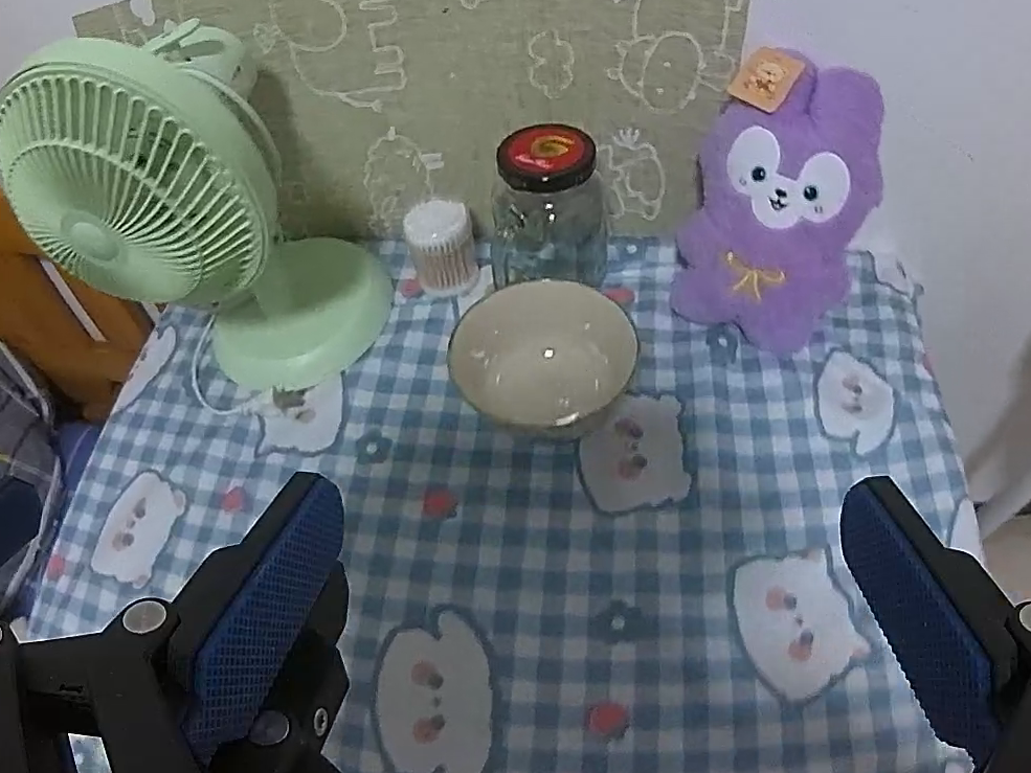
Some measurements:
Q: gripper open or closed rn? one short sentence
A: The gripper is open.
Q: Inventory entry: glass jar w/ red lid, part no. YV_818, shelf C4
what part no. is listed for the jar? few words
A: YV_818
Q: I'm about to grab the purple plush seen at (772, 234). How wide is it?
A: Approx. 0.127 m
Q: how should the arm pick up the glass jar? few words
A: Grip the sides gently, keep upright
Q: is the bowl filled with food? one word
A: No
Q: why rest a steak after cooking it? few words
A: So the juices redistribute
